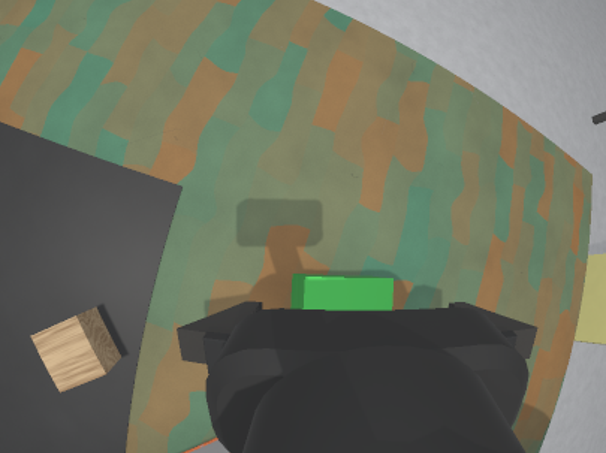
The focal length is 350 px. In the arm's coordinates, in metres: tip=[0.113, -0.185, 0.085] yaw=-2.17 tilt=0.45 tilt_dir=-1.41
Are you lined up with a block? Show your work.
Block: at (341, 292)
Where the gripper would land: (350, 306)
Offset right in the picture: about -0.005 m
Offset up in the picture: about 0.007 m
Picture right, in the arm's axes = (cos(yaw), sin(yaw)) = (cos(-2.17), sin(-2.17)) = (-0.564, -0.826)
Picture up, in the arm's axes = (-sin(yaw), cos(yaw)) = (0.826, -0.564)
Move = offset right * picture right + offset up * picture up = -0.005 * (-0.564, -0.826) + 0.007 * (0.826, -0.564) = (0.009, 0.000) m
Target = tip + move = (0.113, -0.185) + (0.009, 0.000) = (0.122, -0.185) m
Length of the move = sqrt(0.009^2 + 0.000^2) = 0.009 m
Lined up (within 0.02 m)? 0.009 < 0.02, so yes
